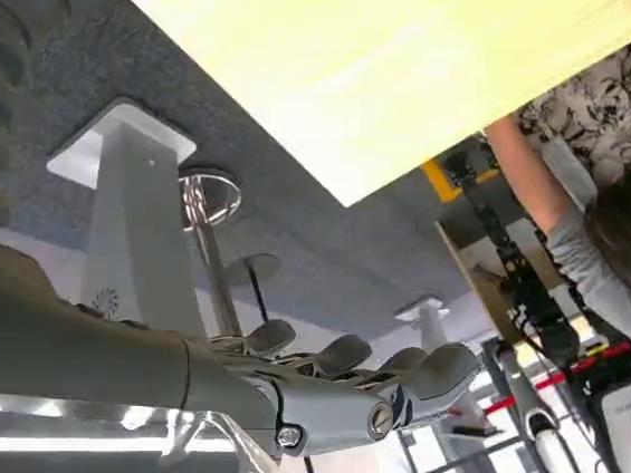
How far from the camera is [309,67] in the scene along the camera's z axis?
0.419 metres

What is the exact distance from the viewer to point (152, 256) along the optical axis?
1.120 meters

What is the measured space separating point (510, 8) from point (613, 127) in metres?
0.378

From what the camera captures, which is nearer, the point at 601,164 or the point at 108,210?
the point at 601,164

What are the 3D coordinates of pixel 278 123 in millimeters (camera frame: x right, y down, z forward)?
(-34, -107, 461)

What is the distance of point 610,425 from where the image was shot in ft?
4.668

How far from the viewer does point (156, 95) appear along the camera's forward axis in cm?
128.7

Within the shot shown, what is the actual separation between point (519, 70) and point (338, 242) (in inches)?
67.60

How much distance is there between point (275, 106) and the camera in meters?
0.442

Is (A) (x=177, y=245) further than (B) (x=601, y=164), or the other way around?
(A) (x=177, y=245)

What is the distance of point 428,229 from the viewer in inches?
93.69

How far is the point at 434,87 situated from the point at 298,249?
65.97 inches

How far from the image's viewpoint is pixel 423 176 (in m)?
1.991

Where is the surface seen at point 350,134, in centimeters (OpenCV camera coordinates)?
(3.7, -10.7, 50.6)

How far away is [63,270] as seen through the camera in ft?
5.545

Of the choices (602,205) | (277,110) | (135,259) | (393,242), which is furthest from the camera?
(393,242)

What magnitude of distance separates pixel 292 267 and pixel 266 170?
699 millimetres

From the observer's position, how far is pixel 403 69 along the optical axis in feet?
1.499

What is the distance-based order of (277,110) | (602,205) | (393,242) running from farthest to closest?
1. (393,242)
2. (602,205)
3. (277,110)

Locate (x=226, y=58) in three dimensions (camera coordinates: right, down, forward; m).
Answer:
(-0.070, -0.140, 0.384)

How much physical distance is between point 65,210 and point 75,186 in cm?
10.6

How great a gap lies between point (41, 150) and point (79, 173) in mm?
108
